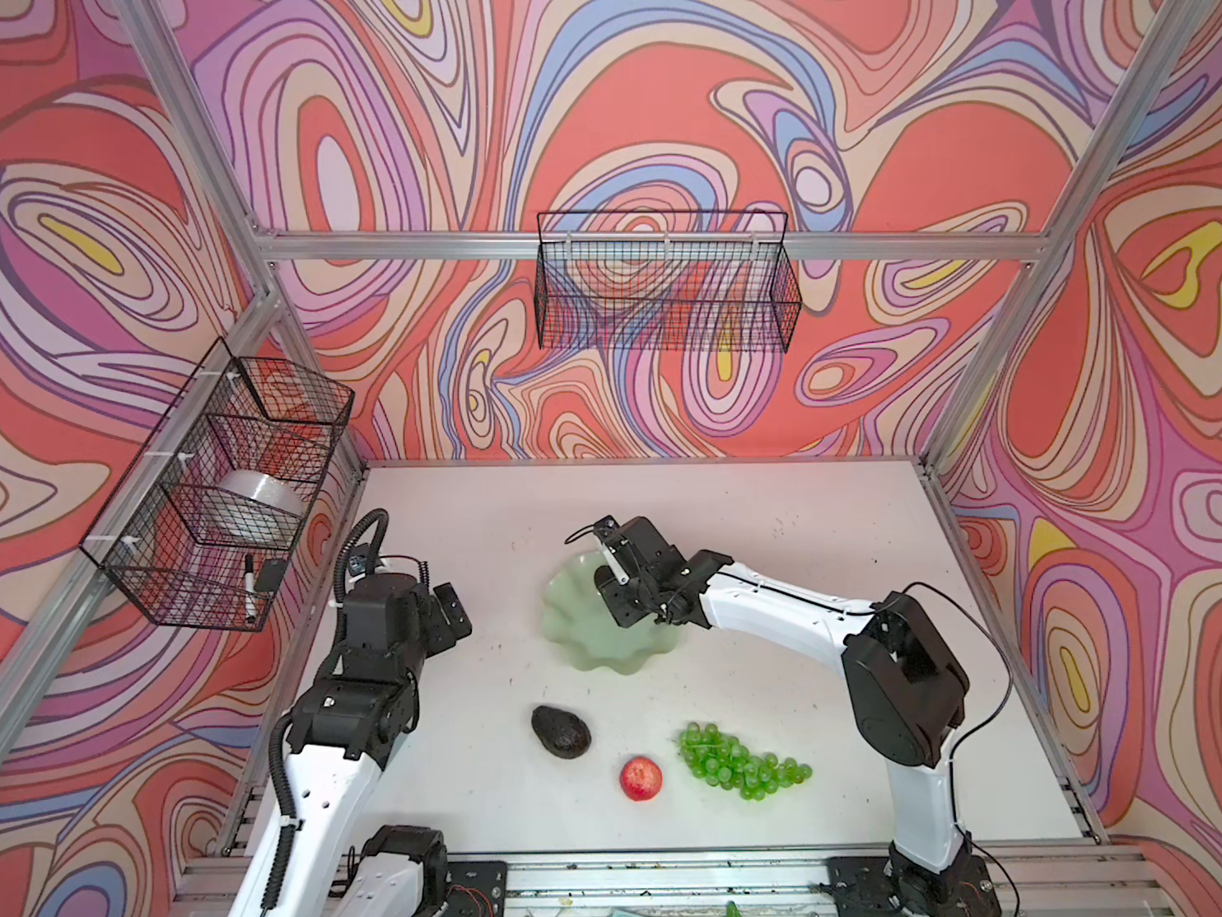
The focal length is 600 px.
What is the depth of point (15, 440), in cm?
55.7
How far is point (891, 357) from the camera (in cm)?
111.2
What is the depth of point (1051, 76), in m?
0.783
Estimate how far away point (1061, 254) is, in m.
0.921
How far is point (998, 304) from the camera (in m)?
1.023
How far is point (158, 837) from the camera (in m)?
0.727
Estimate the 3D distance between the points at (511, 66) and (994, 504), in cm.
103.4
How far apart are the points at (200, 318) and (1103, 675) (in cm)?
133.0
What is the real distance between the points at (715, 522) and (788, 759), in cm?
43.9
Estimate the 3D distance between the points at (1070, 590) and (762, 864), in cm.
60.3
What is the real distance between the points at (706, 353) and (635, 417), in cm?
19.4
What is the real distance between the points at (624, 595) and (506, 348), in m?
0.525
